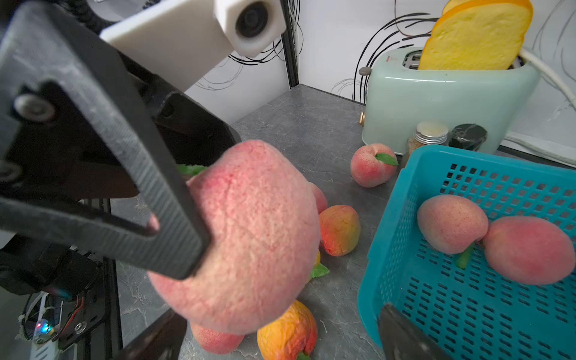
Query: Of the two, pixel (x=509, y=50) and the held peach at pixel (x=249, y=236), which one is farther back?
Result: pixel (x=509, y=50)
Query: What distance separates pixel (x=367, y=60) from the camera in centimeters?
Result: 57.1
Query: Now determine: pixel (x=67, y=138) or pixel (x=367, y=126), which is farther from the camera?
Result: pixel (x=367, y=126)
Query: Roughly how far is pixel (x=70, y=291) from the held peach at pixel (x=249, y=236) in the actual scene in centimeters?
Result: 47.7
